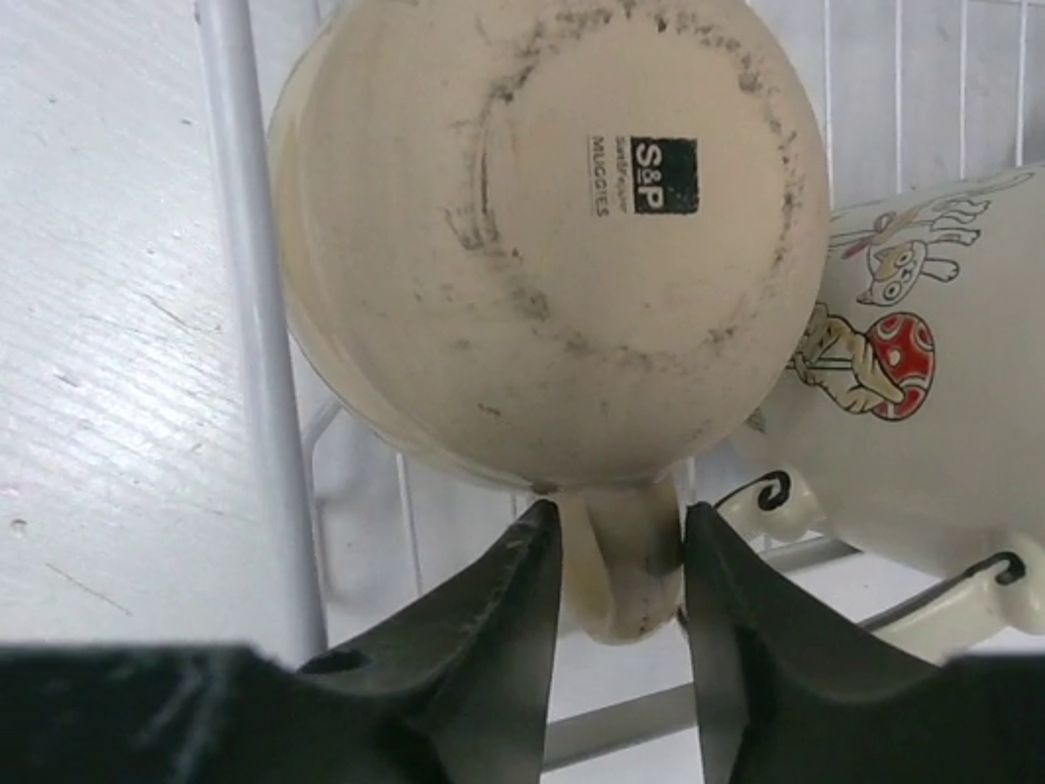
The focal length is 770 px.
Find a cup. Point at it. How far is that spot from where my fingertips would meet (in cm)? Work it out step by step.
Where the fingertips would meet: at (622, 518), depth ≈ 14.9 cm
Cup: at (550, 168), depth ≈ 10.4 cm
Ahead = object depth - fingertip depth = 10.4 - 14.9 = -4.5 cm
Right of the fingertips ≈ -0.9 cm
Down from the fingertips ≈ -5.3 cm
Distance = sqrt(ahead^2 + right^2 + down^2) = sqrt((-4.5)^2 + (-0.9)^2 + (-5.3)^2) = 7.0 cm
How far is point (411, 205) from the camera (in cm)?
9.9
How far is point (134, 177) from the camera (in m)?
0.193
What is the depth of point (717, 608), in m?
0.092
